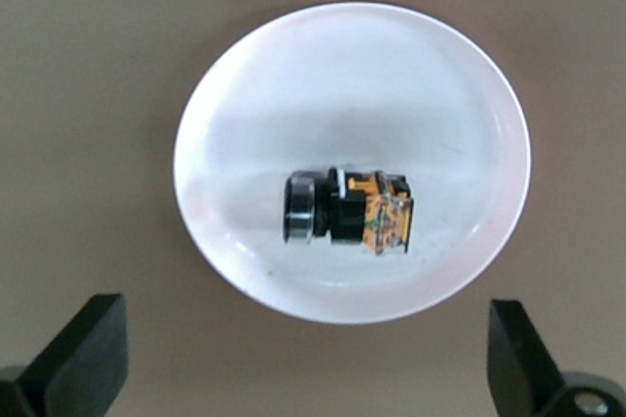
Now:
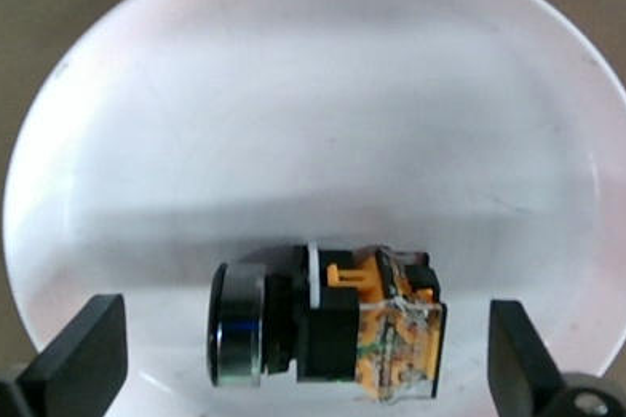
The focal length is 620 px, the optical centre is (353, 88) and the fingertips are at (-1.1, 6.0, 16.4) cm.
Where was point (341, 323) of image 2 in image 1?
[356, 208]
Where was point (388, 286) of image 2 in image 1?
[382, 190]
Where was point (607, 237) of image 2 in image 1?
[506, 168]
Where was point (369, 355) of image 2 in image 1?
[371, 226]
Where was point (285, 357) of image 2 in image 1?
[324, 226]
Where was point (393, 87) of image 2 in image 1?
[385, 81]
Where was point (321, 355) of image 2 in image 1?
[344, 225]
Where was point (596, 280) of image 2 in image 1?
[500, 193]
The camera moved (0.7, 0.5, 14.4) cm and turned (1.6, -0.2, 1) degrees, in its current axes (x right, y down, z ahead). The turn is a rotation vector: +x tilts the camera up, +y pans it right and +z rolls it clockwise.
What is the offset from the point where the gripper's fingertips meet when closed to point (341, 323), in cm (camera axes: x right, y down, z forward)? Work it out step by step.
Match in image 1: (356, 208)
Lens distortion: small
Corrected for the turn = (356, 208) rotated by (-1.6, 0.2, -1) degrees = (360, 226)
Shift in y = 226 − 323 = -97 px
Pixels from centre = 226 − 88 = 138 px
Depth = (focal length × move down − pixels from centre × move ahead) ÷ shift = (620 × 0.5 − 138 × 14.4) ÷ (-97) = (310 − 1987.2) ÷ (-97) = -1677.2 ÷ (-97) = 17.3 cm
Right of the camera = (x − centre x) × depth ÷ focal length = (341 − 353) × 17.3 ÷ 620 = -0.3 cm
Down from the camera = (y − centre y) × depth ÷ focal length = (323 − 88) × 17.3 ÷ 620 = 6.6 cm
From the fingertips = (right, down, depth) − fingertips = (-0.3, 6.6, 17.3) − (-1.1, 6.0, 16.4) = (0.8, 0.6, 0.9) cm
If I closed now, would that point be between the fingertips? maybe
